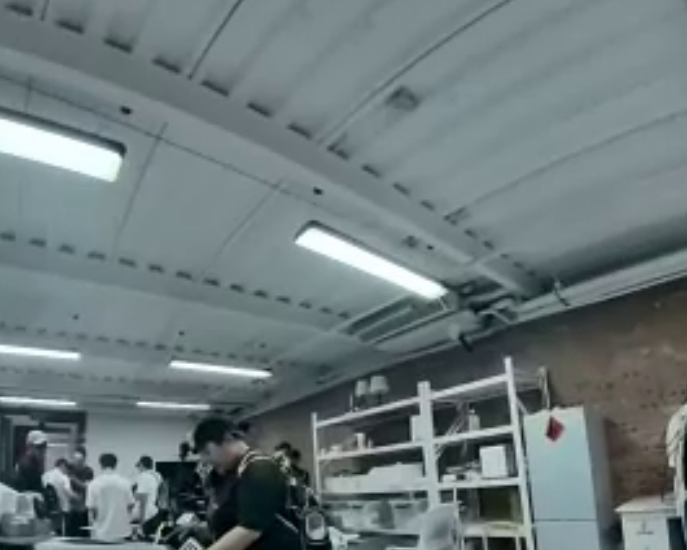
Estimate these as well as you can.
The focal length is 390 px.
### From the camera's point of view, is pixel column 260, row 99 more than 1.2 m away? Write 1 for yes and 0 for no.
1

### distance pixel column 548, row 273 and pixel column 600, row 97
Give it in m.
2.025 m

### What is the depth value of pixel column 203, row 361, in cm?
493.2 cm

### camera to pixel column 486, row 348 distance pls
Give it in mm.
3920 mm

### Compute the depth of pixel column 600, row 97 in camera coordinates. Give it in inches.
69.1 in

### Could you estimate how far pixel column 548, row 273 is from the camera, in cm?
342.5 cm

